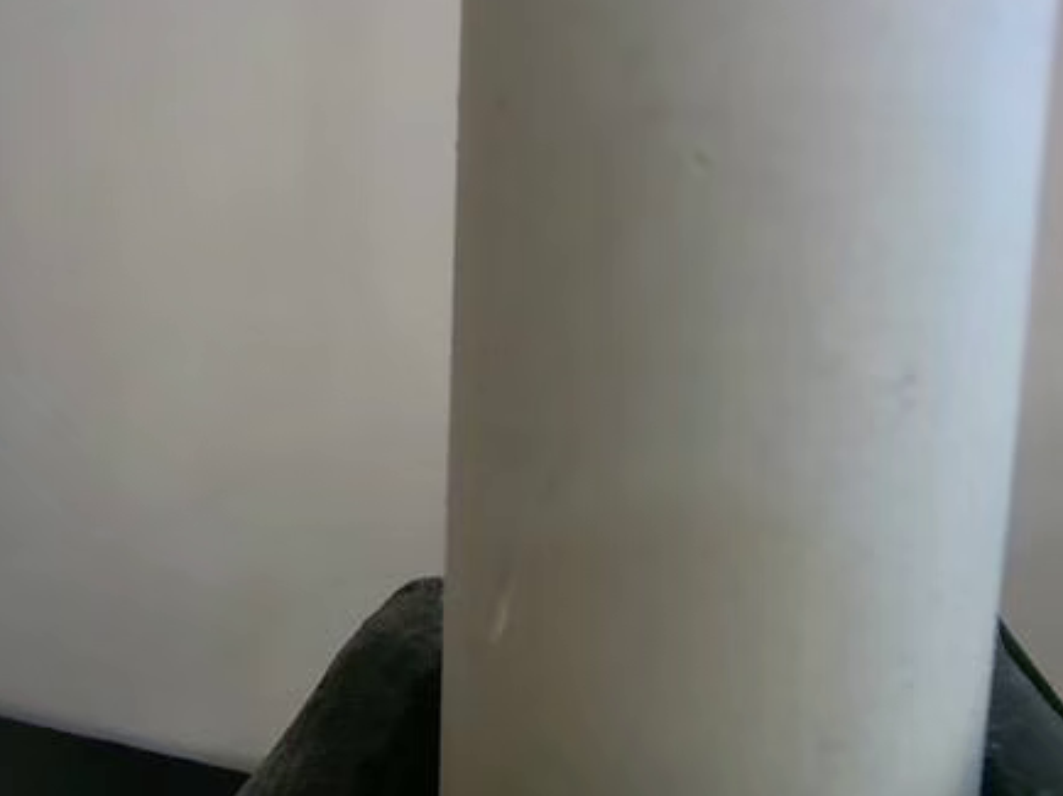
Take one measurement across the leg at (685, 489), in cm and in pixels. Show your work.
Physical size ≈ 3.4 cm
Edges: (449, 483), (1009, 498)
Apparent size = sqrt((1009 - 449)^2 + (498 - 483)^2) = 560 px
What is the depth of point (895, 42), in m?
0.053
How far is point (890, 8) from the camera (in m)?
0.053
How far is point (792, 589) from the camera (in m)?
0.054
